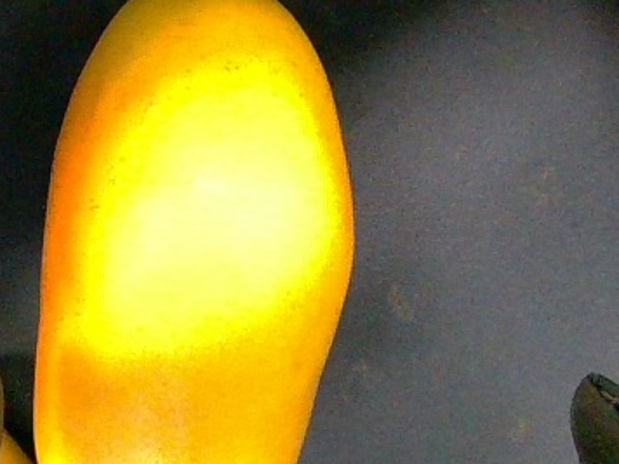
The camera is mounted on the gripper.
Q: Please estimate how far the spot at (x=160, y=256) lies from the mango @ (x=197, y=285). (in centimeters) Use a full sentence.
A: The mango @ (x=197, y=285) lies at a distance from the spot at (x=160, y=256) of about 0.8cm.
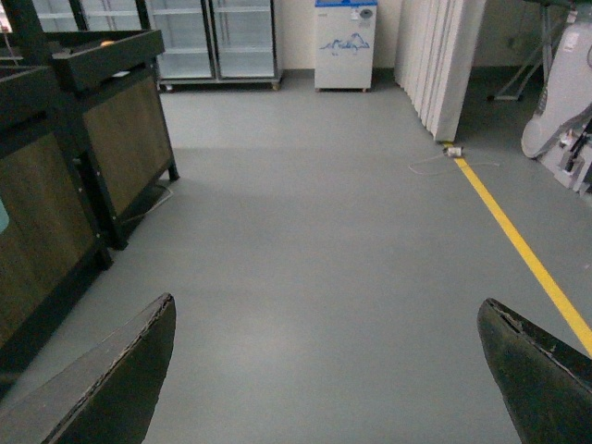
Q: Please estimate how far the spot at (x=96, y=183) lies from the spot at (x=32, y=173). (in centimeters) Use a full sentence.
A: The spot at (x=32, y=173) lies at a distance from the spot at (x=96, y=183) of about 23.6cm.
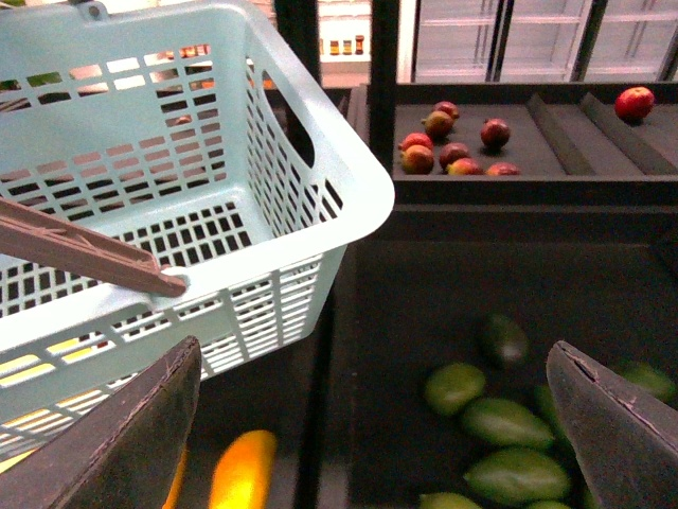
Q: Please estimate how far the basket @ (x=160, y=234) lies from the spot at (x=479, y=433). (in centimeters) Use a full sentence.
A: The spot at (x=479, y=433) lies at a distance from the basket @ (x=160, y=234) of about 39.2cm.
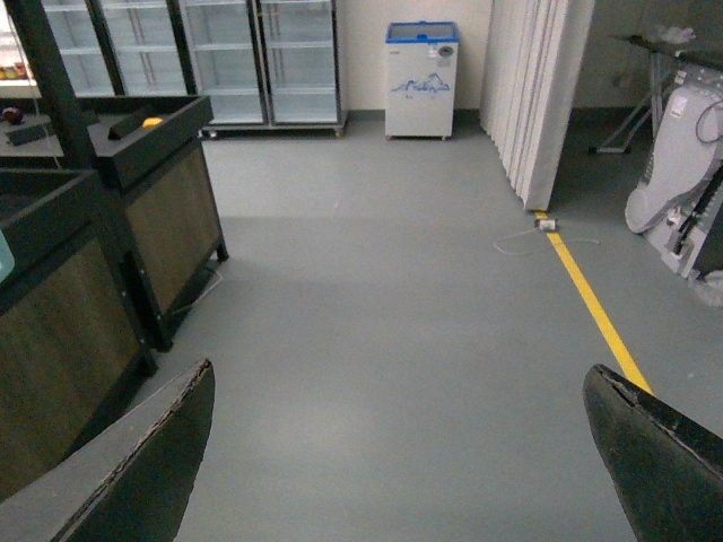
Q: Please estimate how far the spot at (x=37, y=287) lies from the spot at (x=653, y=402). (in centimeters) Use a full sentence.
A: The spot at (x=653, y=402) lies at a distance from the spot at (x=37, y=287) of about 118.6cm.
